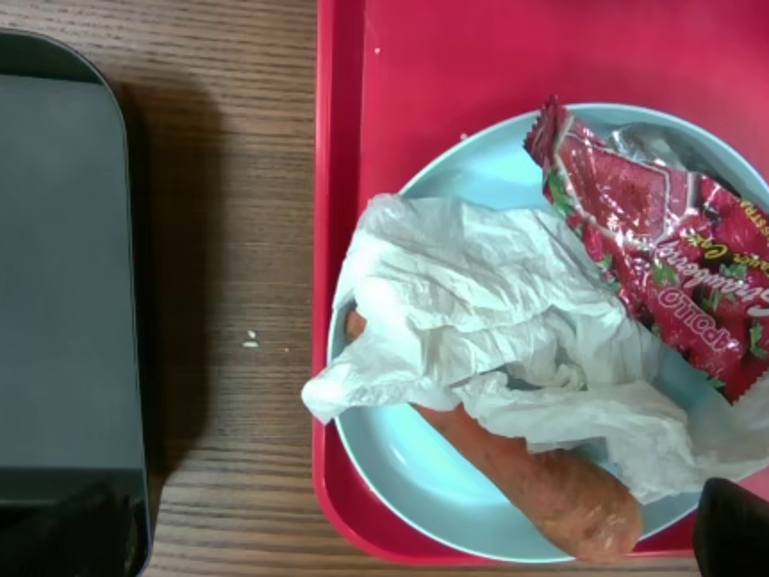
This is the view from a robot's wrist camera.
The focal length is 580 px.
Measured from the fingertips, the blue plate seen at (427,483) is 15.3 cm away.
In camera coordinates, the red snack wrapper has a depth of 21.4 cm.
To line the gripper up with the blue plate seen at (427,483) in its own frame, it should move 0.4 cm right and 10.2 cm down.
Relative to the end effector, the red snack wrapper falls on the right.
